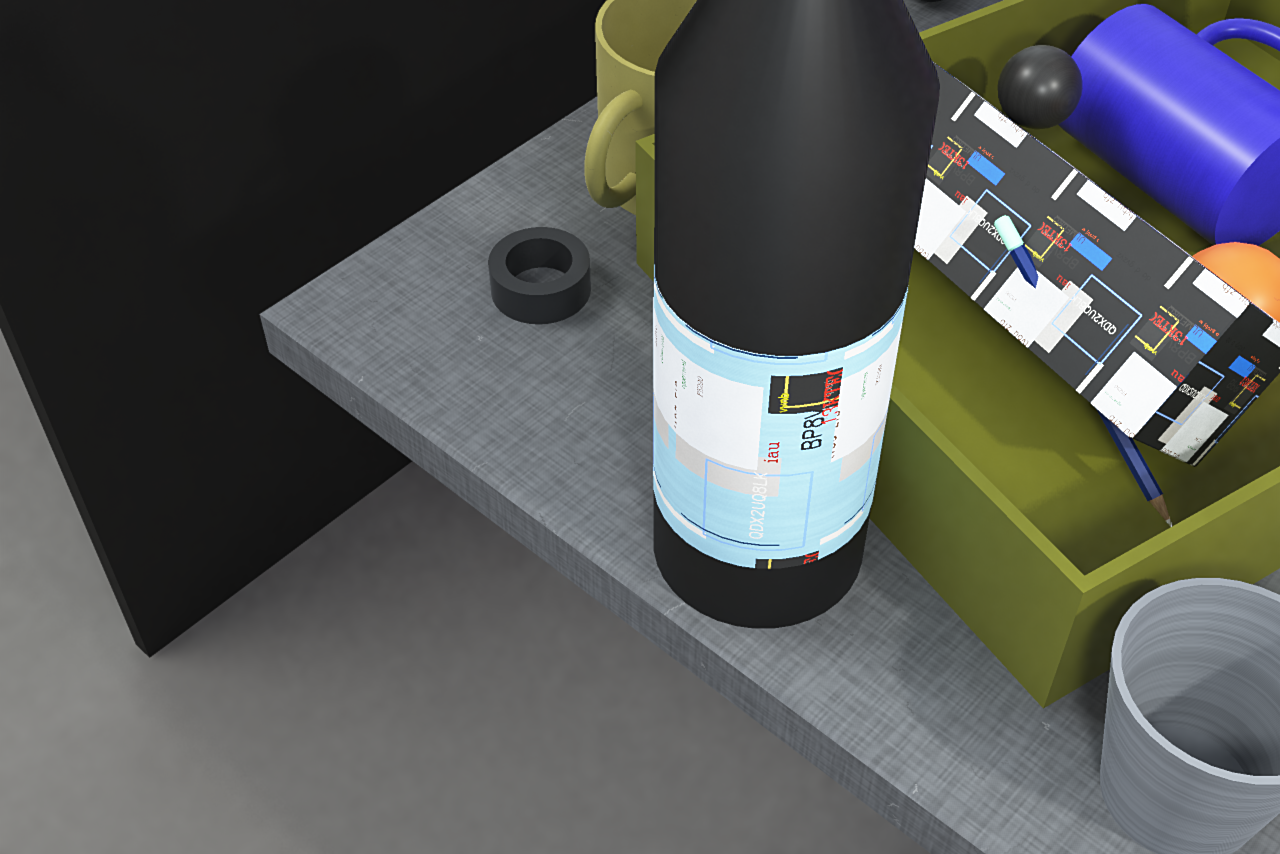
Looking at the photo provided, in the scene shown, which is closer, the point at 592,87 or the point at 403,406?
the point at 403,406

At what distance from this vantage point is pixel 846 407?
21.21 inches

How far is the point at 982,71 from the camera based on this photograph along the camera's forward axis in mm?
813

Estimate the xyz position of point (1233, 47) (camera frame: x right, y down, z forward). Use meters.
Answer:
(0.338, -0.216, 0.889)

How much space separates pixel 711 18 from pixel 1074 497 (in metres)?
0.307

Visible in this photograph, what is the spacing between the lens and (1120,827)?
56.7 cm

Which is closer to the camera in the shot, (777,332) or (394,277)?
(777,332)

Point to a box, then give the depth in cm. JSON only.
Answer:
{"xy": [1091, 283], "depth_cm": 64.3}

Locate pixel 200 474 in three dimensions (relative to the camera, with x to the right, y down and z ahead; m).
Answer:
(-0.356, 0.038, 1.265)

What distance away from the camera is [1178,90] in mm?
747

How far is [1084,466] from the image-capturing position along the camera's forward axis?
0.679 m

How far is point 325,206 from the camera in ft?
3.988

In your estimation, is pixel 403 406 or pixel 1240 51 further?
pixel 1240 51

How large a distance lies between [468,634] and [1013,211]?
79.4 centimetres

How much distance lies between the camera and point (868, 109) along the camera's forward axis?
45.2cm

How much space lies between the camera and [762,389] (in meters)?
0.524

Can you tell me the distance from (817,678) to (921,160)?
0.223 m

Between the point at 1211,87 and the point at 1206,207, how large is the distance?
0.189 feet
